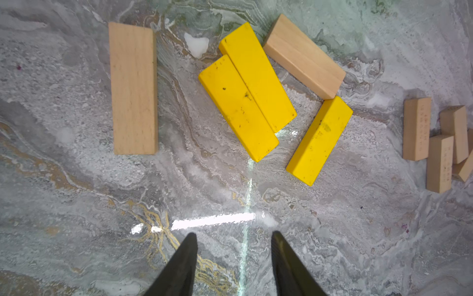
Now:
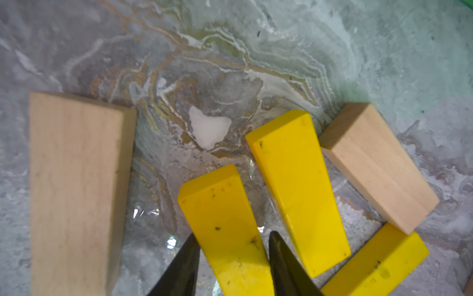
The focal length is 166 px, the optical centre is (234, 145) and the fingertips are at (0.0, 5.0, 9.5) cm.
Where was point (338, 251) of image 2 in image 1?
[288, 113]
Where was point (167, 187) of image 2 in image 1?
[179, 84]
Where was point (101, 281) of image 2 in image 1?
[151, 134]
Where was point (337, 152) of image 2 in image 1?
[270, 44]
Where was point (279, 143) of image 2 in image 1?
[235, 40]
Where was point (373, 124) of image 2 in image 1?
[287, 25]
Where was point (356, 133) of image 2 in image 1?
[278, 31]
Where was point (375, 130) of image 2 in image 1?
[289, 28]
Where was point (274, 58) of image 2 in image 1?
[225, 0]
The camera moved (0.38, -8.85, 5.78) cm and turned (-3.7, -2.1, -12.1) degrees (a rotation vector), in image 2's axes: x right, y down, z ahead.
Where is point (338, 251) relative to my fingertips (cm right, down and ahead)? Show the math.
Match in image 1: (288, 113)
Lens distortion: small
Without the rotation = (288, 113) rotated by (3.7, 2.1, 12.1) degrees = (302, 114)
Shift in y = 114 - 251 = -137 px
Pixels from centre = 114 - 145 = -31 px
Depth = (focal length * move down - pixels from centre * move ahead) / shift = (166 * (-8.85) - (-31) * 5.78) / (-137) = (-1469.1 - (-179.18)) / (-137) = -1289.92 / (-137) = 9.4 cm
Right of the camera: about 5.9 cm
Down from the camera: about 5.7 cm
From the fingertips = (right, down, depth) - fingertips = (5.9, 5.7, 9.4) - (0.0, 5.0, 9.5) = (5.9, 0.7, -0.1) cm
Would the fingertips close on that exact spot? no
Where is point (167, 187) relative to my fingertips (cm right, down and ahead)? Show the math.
Match in image 1: (179, 84)
Lens distortion: small, but non-square pixels can throw off triangulation
Estimated depth: about 8.6 cm
Right of the camera = (x - centre x) * depth / focal length = (167 - 234) * 8.6 / 166 = -3.5 cm
Down from the camera = (y - centre y) * depth / focal length = (187 - 145) * 8.6 / 166 = 2.2 cm
From the fingertips = (right, down, depth) - fingertips = (-3.5, 2.2, 8.6) - (0.0, 5.0, 9.5) = (-3.5, -2.8, -0.9) cm
Would the fingertips close on that exact spot? no
